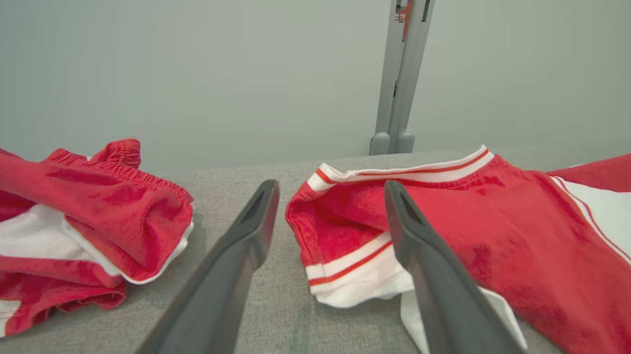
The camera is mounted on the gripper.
Q: From the camera, how far is the grey upright post at pixel (402,70)?
[a] 11.3 in
[b] 20.6 in
[c] 37.5 in
[d] 68.4 in
A: b
Q: Compared to the spot at (489,180), how much farther from the lens is the spot at (607,13)?
[a] 7.3 in
[b] 11.2 in
[c] 4.8 in
A: b
Q: Need to know the nearer one: the spot at (329,247) or the spot at (449,306).
[a] the spot at (449,306)
[b] the spot at (329,247)
A: a
